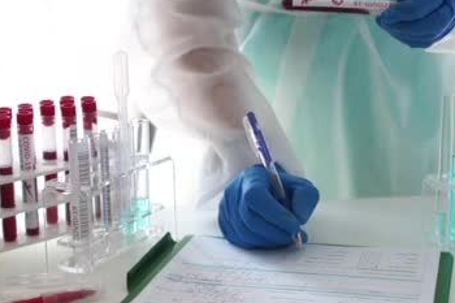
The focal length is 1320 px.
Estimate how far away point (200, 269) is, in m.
1.143
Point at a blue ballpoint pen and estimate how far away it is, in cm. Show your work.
Pixel: (267, 161)
Edge pixels: (247, 112), (300, 245)
Span in pixels = sqrt((300 - 247)**2 + (245 - 112)**2) = 143 px
Physical span ~ 13.3 cm
Depth = focal length * physical span / span in pixels = 1320 * 13.3 / 143 = 122.8 cm
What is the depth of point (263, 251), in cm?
118.2
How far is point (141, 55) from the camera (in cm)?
136.2
